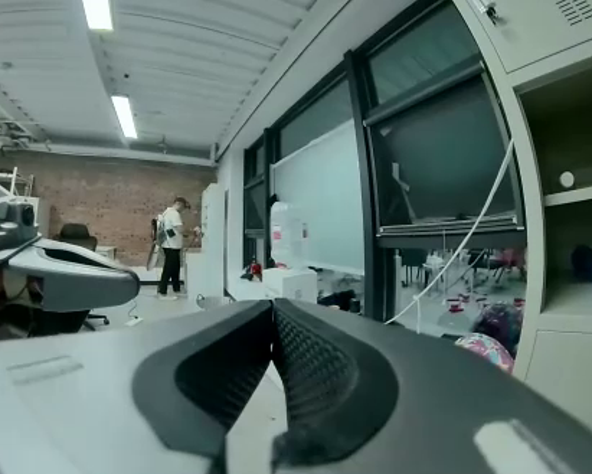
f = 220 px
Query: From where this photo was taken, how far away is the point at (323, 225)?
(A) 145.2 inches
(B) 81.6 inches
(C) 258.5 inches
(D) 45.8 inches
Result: B
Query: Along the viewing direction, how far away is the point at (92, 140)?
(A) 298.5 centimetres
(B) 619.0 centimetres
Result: A
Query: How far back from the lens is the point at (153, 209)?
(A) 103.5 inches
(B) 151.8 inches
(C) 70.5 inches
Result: B
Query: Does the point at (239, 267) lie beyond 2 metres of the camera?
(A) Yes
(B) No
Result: A
